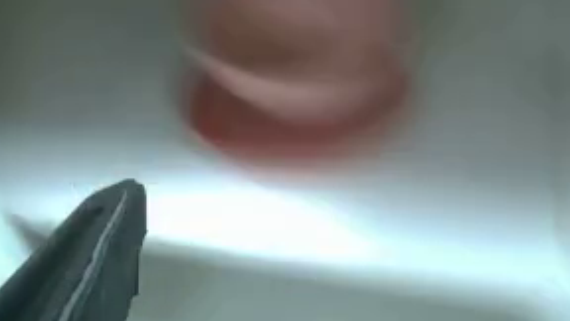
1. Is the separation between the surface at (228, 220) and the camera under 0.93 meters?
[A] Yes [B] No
[A] Yes
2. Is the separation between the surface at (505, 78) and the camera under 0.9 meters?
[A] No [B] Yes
[B] Yes
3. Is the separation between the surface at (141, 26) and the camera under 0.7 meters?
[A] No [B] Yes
[B] Yes
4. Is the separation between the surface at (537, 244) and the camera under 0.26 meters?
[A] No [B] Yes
[A] No
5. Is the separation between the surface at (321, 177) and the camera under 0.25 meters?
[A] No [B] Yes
[A] No
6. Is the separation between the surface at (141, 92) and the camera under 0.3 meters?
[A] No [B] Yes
[A] No
